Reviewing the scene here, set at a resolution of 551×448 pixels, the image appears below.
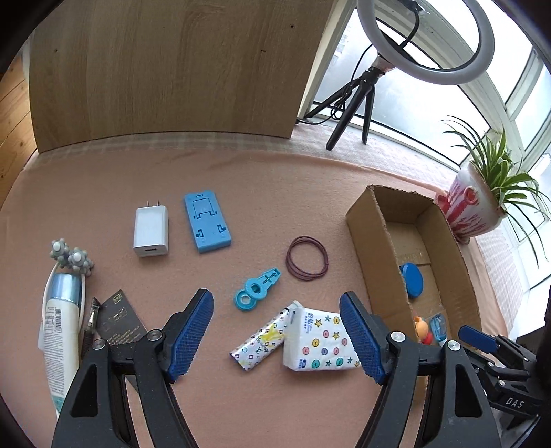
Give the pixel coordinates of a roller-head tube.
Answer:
(63, 324)

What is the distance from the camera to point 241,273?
0.675 feet

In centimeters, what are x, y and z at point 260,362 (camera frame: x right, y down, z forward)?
(-1.4, 11.5, 16.5)

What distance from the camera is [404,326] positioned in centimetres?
16.7

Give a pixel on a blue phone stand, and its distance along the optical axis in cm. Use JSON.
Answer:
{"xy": [206, 222], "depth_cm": 21.8}

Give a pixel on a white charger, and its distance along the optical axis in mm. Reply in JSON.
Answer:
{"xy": [151, 227], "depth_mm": 180}

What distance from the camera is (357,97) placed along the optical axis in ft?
1.02

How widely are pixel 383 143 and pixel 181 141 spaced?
50.1 cm

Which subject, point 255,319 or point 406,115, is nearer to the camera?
point 255,319

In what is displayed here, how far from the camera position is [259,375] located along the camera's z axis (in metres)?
0.16

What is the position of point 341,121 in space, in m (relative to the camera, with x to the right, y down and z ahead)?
(0.122, -0.213, 0.344)

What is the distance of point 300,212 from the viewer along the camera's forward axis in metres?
0.27

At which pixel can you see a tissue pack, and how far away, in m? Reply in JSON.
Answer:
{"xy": [320, 339], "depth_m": 0.157}

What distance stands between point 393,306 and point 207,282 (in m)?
0.19

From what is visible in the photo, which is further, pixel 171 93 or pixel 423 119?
pixel 423 119

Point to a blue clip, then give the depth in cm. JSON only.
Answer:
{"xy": [256, 289], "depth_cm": 18.2}

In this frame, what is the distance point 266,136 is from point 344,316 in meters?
0.33

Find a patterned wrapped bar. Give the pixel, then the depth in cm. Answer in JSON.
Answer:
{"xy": [261, 339], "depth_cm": 16.7}

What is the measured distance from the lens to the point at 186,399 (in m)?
0.13

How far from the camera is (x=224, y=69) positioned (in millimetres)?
237

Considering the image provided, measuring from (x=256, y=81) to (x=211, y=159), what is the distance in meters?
0.14

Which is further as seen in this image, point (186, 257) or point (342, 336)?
point (186, 257)

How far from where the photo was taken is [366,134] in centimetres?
42.1
